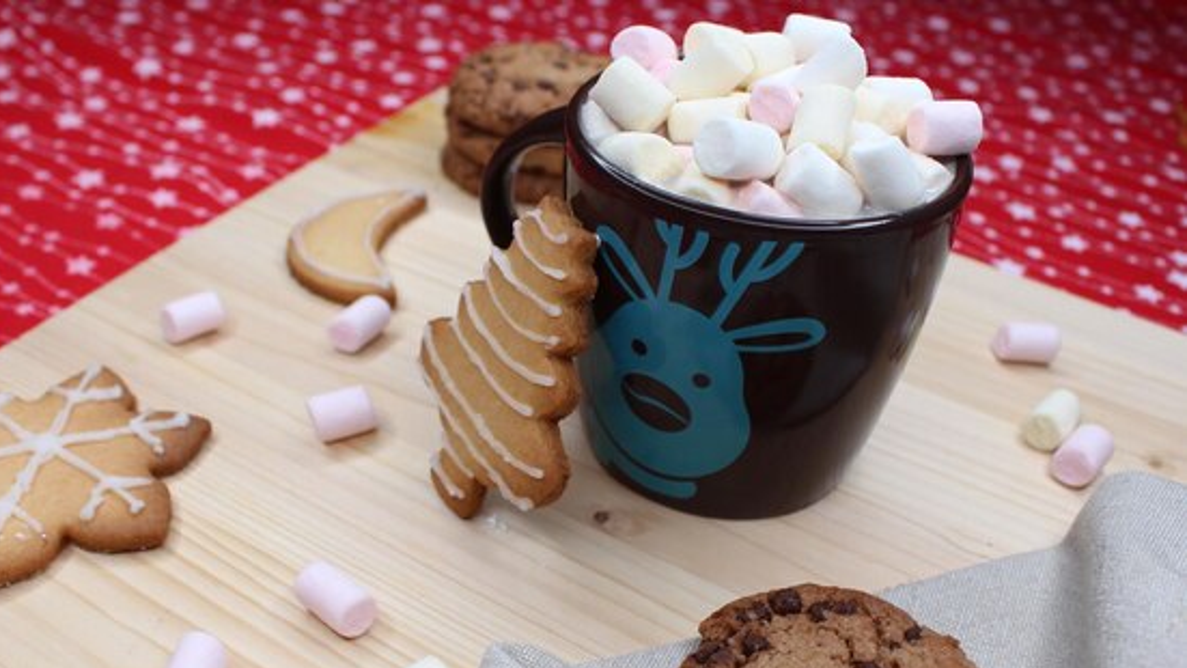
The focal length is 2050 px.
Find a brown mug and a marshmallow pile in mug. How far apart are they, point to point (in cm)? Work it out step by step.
Brown mug: pixel (735, 328), depth ≈ 43.9 cm
Marshmallow pile in mug: pixel (774, 121), depth ≈ 43.2 cm
Gap in the image plane ≈ 4.4 cm
Depth gap = 43.9 − 43.2 = 0.7 cm
Distance = √(gap in the image plane² + depth gap²) = √(4.4² + 0.7²) = 4.5 cm
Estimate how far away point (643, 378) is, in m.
0.460
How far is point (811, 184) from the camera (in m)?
0.417
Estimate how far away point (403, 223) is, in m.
0.593
